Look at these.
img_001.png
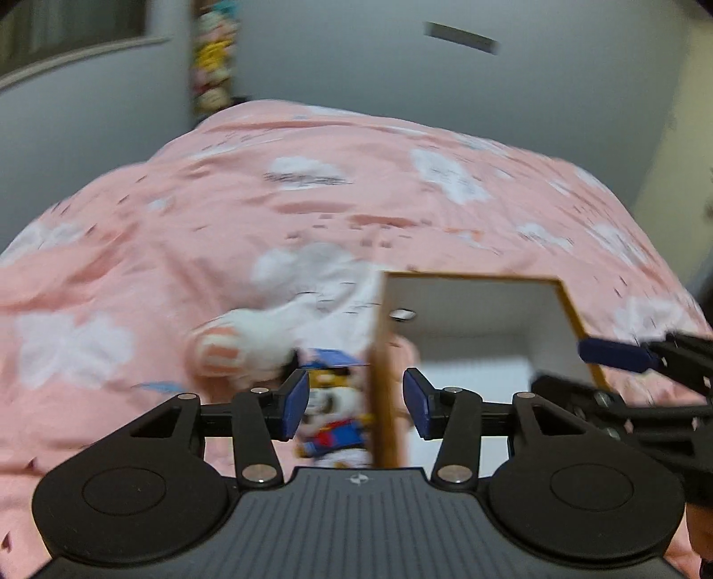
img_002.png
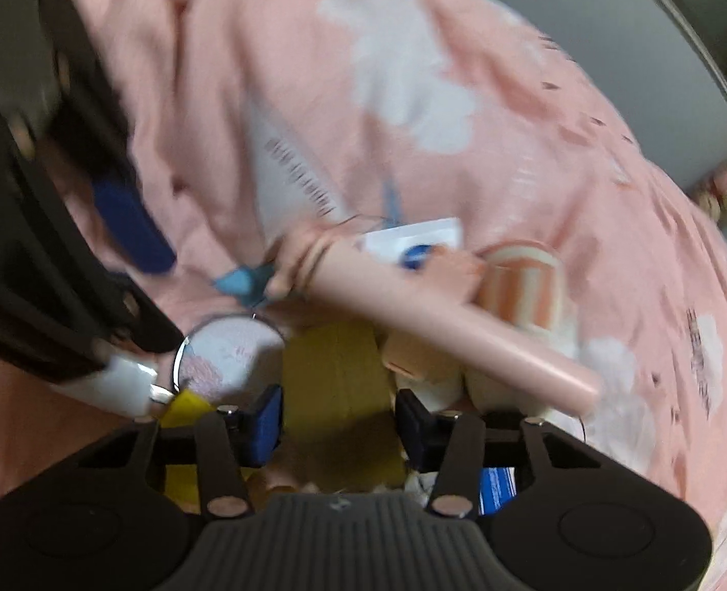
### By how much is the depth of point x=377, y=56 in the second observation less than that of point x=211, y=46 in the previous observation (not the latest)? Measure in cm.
131.8 centimetres

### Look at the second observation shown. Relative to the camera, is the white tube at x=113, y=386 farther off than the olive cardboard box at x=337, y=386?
yep

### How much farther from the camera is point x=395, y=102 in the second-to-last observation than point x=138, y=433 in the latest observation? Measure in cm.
180.6 centimetres

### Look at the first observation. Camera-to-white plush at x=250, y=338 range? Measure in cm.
approximately 31.9 centimetres

